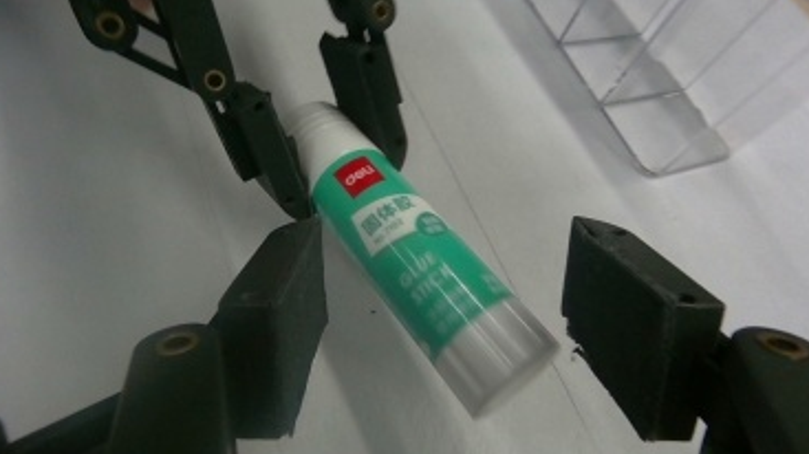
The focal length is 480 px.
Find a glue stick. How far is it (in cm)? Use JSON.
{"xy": [486, 342], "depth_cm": 10.1}
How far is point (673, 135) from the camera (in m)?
0.224
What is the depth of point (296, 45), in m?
0.210
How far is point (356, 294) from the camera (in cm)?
16.1
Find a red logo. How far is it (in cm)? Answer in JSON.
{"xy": [360, 177], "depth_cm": 12.5}
